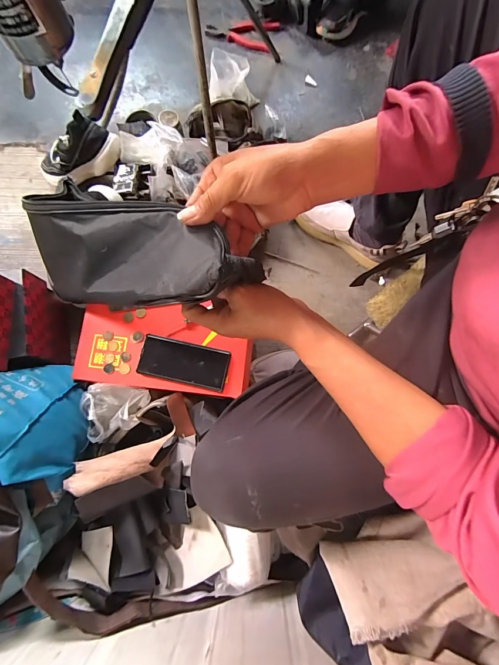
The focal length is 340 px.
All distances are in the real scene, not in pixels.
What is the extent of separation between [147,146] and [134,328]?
387mm

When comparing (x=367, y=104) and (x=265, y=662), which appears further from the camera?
(x=367, y=104)

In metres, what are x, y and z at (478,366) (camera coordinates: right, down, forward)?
(0.207, 0.031, 0.305)

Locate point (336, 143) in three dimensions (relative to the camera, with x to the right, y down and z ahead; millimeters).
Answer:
(75, -163, 292)

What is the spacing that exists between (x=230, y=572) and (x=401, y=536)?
0.881 feet

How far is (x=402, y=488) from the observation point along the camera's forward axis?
0.935 ft

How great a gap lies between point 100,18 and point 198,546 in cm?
130.2

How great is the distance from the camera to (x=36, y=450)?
0.489 meters

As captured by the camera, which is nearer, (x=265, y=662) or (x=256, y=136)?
(x=265, y=662)

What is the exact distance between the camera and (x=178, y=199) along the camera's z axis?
708 millimetres

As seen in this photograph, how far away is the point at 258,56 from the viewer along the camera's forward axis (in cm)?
88.4

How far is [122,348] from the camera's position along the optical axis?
628mm

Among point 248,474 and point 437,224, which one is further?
point 437,224

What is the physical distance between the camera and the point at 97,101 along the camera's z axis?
0.366 m

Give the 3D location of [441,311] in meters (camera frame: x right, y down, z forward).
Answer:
(0.213, -0.024, 0.375)

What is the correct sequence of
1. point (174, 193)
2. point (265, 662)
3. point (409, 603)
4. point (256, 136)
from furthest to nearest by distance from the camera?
point (256, 136) > point (174, 193) > point (265, 662) > point (409, 603)

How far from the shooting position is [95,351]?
0.626 meters

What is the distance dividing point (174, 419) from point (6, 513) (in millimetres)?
264

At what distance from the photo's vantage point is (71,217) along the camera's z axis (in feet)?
1.194

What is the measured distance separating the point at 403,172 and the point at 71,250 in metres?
0.360

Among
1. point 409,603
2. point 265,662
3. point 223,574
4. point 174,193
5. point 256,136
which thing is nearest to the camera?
point 409,603

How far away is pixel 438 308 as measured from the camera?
37.9cm

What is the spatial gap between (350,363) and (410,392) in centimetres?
6.0
